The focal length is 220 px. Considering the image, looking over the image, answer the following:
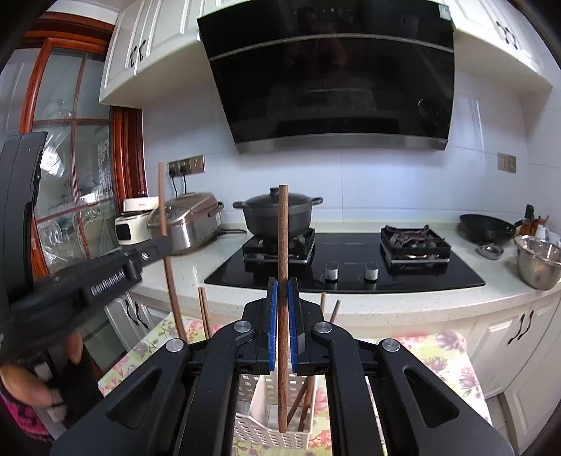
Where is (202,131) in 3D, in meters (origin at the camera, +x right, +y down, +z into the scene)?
(-0.415, -0.524, 0.993)

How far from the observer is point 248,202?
2.265 ft

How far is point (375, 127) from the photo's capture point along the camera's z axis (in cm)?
69.3

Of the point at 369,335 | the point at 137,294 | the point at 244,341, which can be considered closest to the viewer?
the point at 244,341

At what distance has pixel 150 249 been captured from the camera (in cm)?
14.7

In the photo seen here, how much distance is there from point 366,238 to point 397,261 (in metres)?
0.242

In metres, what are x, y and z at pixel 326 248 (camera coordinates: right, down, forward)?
(0.155, 0.059, 0.745)

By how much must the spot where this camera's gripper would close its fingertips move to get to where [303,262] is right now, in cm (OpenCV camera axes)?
(6.5, 5.6, 51.5)

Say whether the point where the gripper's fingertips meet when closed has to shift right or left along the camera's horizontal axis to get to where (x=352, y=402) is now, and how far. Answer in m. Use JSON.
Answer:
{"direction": "right", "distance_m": 0.018}

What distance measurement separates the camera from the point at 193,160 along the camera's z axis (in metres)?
1.049

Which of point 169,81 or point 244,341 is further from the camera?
point 169,81

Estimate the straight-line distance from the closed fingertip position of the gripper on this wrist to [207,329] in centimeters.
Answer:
18.9

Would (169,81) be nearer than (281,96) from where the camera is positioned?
No

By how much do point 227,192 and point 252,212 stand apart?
469 mm

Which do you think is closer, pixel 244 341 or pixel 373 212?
pixel 244 341

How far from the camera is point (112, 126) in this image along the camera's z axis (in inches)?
36.71

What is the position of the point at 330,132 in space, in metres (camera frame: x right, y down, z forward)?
(0.186, -0.380, 0.752)

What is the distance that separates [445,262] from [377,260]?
0.756 ft

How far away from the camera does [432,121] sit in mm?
598

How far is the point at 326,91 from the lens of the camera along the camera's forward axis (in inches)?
24.83

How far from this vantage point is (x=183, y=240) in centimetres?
77.2

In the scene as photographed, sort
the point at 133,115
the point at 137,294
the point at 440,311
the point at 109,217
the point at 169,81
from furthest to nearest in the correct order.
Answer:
the point at 109,217 → the point at 133,115 → the point at 169,81 → the point at 137,294 → the point at 440,311

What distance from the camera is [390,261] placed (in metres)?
0.587

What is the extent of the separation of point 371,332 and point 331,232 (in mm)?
537

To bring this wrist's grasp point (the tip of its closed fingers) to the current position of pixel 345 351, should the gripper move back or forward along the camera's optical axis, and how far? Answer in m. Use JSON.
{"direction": "back", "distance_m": 0.065}

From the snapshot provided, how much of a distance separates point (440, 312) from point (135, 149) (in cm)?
162.3

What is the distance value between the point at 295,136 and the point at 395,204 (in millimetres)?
531
